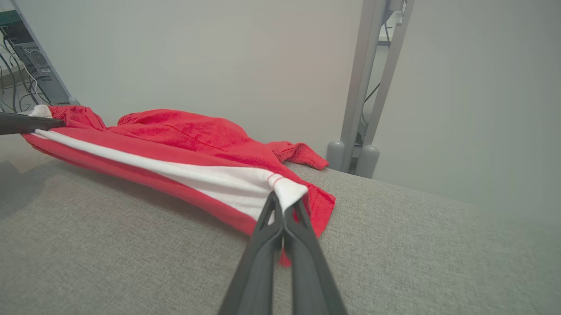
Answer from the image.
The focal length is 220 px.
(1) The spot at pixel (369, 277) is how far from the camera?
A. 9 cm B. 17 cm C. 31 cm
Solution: B.
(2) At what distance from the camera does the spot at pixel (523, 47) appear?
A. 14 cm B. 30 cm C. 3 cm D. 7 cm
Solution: B.
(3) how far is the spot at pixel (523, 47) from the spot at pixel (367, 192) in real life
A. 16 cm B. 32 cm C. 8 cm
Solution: B.
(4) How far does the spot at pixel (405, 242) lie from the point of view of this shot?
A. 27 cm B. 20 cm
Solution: B.
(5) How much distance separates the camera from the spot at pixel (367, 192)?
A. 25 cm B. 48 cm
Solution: A.
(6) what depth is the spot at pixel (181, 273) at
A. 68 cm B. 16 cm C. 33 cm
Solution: B.
